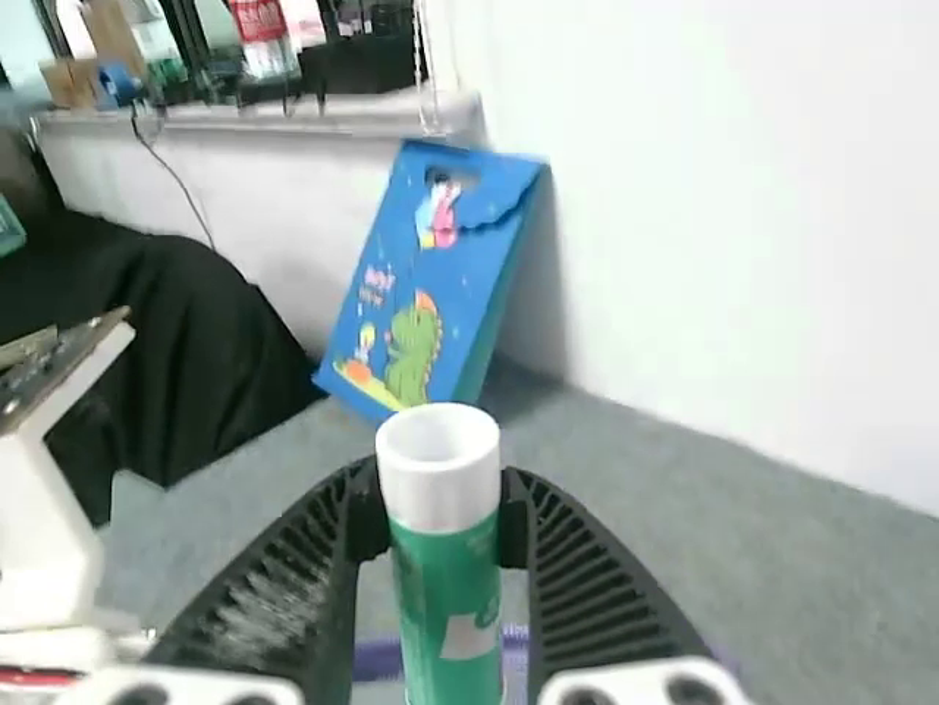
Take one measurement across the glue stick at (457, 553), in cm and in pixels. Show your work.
True size ≈ 1.9 cm
Edge pixels: (393, 554), (498, 553)
Apparent size = √((498 − 393)² + (554 − 553)²) = 105 px
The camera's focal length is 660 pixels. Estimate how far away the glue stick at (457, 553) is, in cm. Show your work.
Depth = focal length × true size ÷ apparent size = 660 × 1.9 ÷ 105 = 11.9 cm
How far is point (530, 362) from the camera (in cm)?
67.6
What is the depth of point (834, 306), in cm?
42.6
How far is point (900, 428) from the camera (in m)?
0.427
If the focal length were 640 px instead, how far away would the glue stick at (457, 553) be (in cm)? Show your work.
Depth = focal length × true size ÷ apparent size = 640 × 1.9 ÷ 105 = 11.6 cm
